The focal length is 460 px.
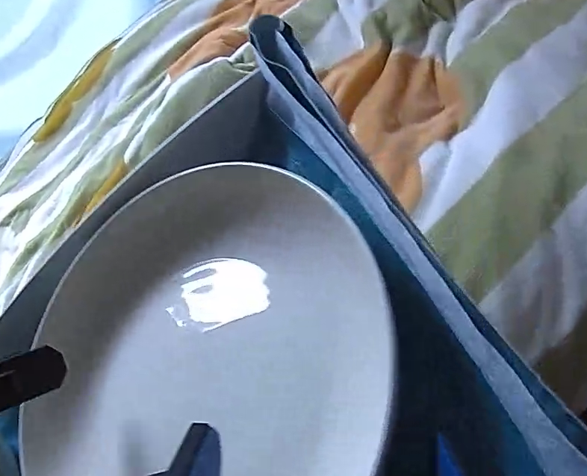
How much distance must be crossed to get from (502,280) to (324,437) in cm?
24.0

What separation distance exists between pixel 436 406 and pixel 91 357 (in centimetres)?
15.5

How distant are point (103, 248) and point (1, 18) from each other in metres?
1.280

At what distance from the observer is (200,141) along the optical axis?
0.670 feet

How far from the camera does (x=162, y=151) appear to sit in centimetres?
20.2

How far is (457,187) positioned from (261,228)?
0.800 feet

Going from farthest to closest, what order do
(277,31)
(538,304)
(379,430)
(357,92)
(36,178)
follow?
(36,178)
(357,92)
(538,304)
(277,31)
(379,430)

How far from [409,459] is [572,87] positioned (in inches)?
15.39

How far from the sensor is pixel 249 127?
205 mm

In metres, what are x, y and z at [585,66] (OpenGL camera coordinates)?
(0.280, 0.186, -0.366)

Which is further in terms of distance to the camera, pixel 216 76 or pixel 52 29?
pixel 52 29

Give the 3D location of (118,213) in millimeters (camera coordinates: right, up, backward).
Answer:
(-80, 14, -199)

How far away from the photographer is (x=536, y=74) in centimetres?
38.1

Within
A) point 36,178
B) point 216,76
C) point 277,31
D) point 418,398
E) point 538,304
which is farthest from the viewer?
point 36,178

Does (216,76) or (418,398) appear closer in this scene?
(418,398)

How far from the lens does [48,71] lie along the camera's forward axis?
1.165 m

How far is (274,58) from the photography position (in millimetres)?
143

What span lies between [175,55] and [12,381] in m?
0.699

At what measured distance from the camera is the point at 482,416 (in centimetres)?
11.2

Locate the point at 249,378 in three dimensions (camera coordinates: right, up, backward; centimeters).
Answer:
(-1.6, -4.8, -15.2)

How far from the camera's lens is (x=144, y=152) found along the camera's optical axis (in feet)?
1.829

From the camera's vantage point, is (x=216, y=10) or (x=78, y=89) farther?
(x=78, y=89)

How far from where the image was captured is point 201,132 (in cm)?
20.1
